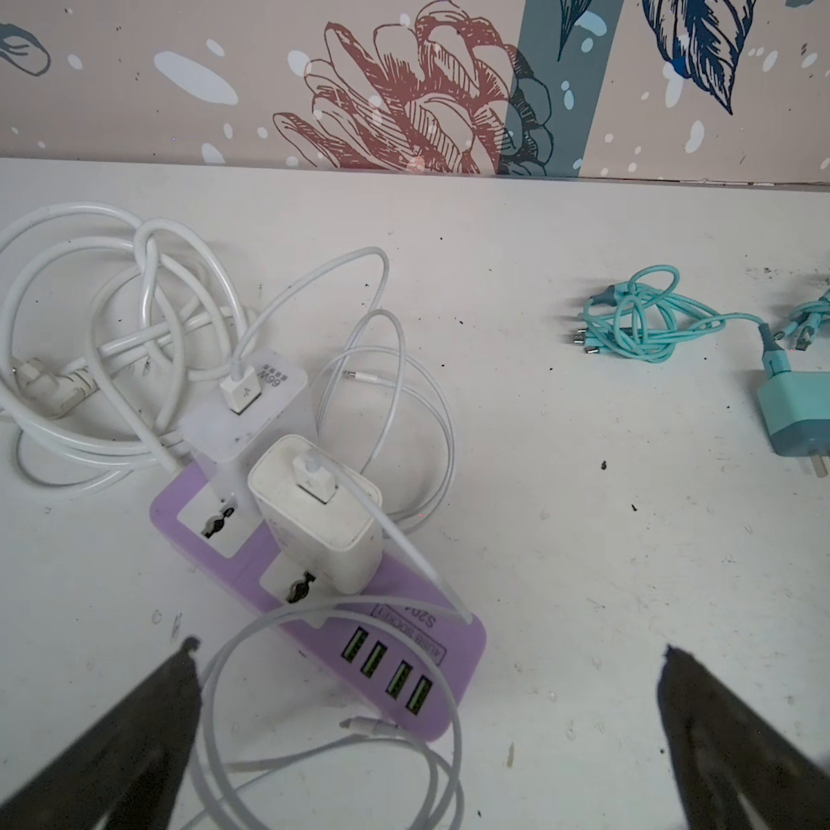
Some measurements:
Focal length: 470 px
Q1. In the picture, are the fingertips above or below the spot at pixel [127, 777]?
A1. above

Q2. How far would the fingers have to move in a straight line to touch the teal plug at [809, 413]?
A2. 0.30 meters

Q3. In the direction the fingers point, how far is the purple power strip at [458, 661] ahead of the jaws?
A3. 0.06 meters

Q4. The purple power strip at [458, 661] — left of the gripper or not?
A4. nope

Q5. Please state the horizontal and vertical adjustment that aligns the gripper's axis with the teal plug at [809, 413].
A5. 0.23 meters to the right and 0.04 meters down

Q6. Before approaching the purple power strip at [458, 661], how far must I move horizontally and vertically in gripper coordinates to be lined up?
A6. 0.01 meters to the right and 0.08 meters down

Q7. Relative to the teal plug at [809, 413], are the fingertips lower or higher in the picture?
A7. lower

